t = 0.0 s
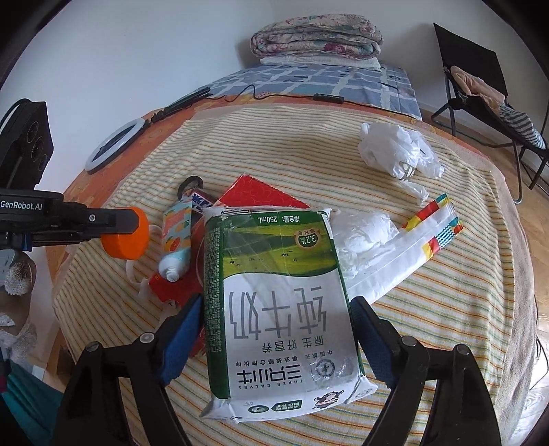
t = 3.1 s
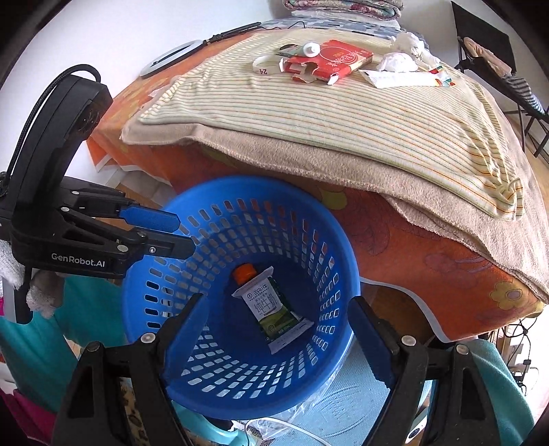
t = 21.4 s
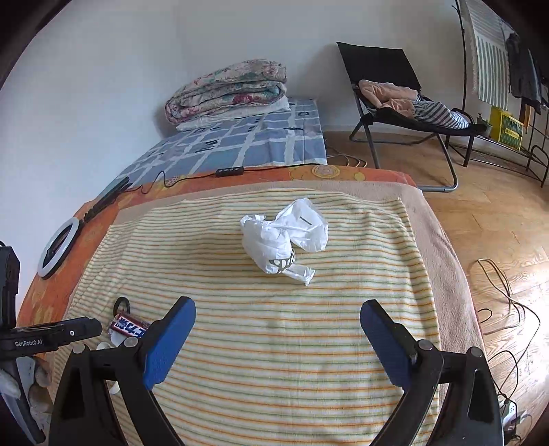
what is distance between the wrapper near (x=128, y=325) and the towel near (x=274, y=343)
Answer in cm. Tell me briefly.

Roughly 18.2 centimeters in a straight line.

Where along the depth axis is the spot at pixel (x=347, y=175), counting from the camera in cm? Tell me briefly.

Its depth is about 42.3 centimeters.

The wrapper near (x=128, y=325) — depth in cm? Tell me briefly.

The wrapper near (x=128, y=325) sits about 19.9 centimeters away.

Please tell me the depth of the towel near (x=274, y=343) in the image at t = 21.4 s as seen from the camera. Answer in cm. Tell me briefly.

Estimated at 19.1 centimeters.

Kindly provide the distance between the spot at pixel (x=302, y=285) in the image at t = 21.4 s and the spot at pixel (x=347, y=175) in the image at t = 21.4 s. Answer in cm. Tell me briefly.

I'd say 29.6 centimeters.

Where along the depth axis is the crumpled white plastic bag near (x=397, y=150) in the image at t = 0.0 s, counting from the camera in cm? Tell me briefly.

Close to 15.4 centimeters.

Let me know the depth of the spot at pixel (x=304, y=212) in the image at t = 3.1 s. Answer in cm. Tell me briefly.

Approximately 21.8 centimeters.

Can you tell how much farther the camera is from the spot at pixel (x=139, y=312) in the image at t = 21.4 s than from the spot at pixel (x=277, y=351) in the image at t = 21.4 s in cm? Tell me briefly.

Close to 4.2 centimeters.

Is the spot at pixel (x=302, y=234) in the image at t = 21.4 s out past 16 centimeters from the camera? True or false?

True

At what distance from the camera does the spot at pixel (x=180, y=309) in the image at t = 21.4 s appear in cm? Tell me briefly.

9.2 centimeters.

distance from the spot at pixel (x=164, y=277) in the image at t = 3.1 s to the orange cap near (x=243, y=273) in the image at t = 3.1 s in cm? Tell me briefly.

Around 17.8 centimeters, point to point.

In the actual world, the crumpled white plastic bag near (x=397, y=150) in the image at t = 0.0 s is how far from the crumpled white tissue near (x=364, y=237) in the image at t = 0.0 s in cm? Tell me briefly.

Approximately 9.5 centimeters.

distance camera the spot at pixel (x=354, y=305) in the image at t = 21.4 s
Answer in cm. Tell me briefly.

Estimated at 20.7 centimeters.

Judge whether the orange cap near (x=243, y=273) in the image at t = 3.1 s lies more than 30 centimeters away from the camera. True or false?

True

